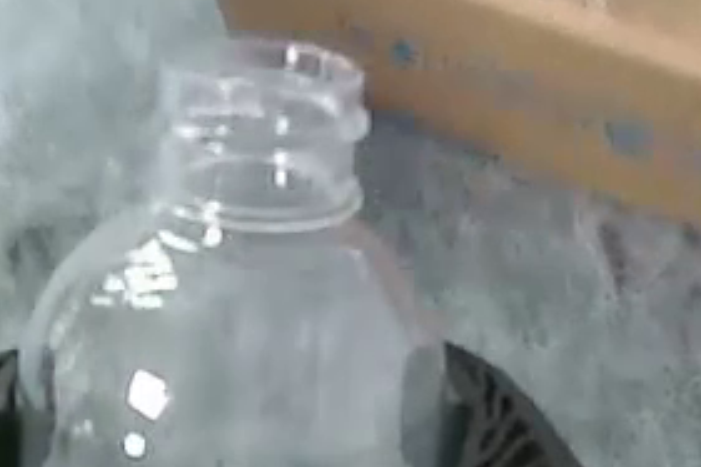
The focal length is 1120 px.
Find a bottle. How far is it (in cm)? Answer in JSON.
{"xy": [235, 353], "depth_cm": 12.1}
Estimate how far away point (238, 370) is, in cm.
12.0
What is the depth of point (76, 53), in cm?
28.6
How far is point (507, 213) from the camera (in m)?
0.25
